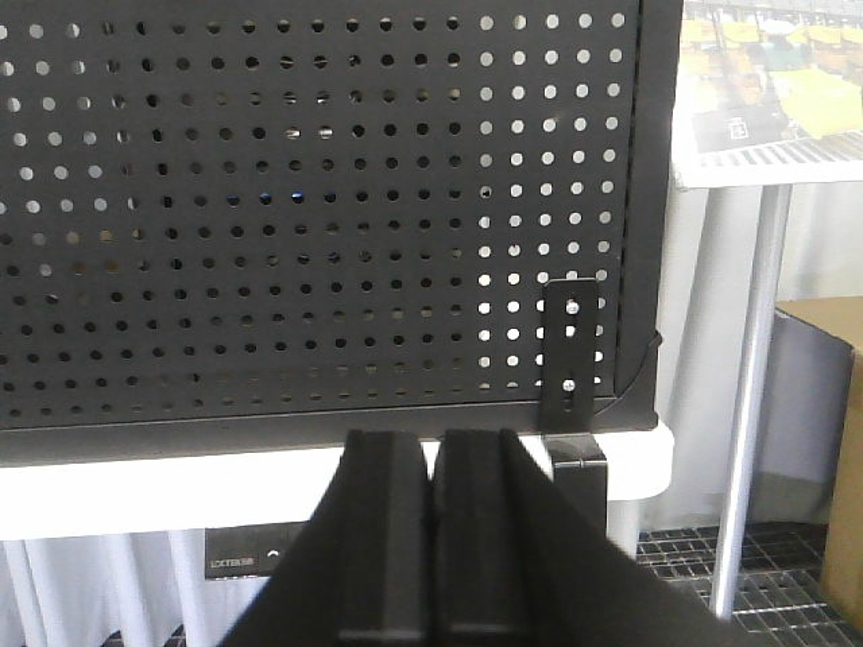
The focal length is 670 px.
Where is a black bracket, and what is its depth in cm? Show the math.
Pixel: (571, 309)
Opposite edges: (566, 431), (571, 280)
Size in the image = sqrt((571 - 566)^2 + (431 - 280)^2) = 151 px
Actual size ≈ 8.9 cm
Depth = focal length * actual size / size in the image = 670 * 8.9 / 151 = 39.5 cm
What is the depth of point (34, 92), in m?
0.320
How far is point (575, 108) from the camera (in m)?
0.335
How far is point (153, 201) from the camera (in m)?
0.338
